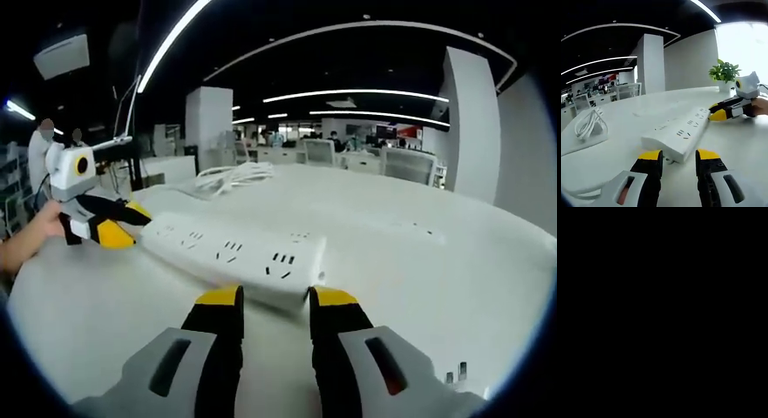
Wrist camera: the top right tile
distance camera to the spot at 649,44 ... 246.4 cm.
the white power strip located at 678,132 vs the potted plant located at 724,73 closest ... The white power strip.
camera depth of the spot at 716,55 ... 192.3 cm.
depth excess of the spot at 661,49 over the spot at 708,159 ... 265.7 cm.
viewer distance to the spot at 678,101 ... 50.8 cm.
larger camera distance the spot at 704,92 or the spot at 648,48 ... The spot at 648,48.
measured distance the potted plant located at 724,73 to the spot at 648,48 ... 252.9 cm.
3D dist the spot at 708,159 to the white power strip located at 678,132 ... 8.0 cm.
